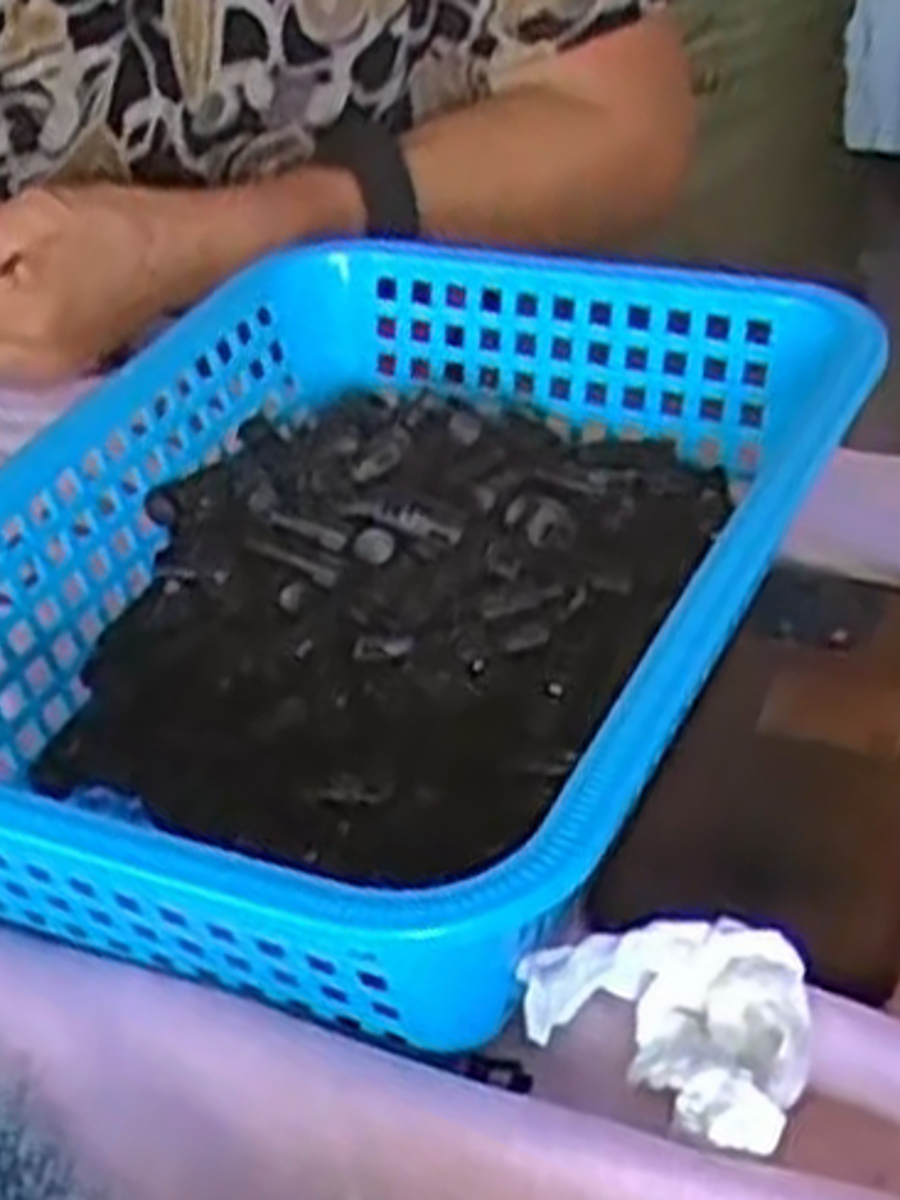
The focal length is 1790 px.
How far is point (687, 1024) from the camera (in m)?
0.392
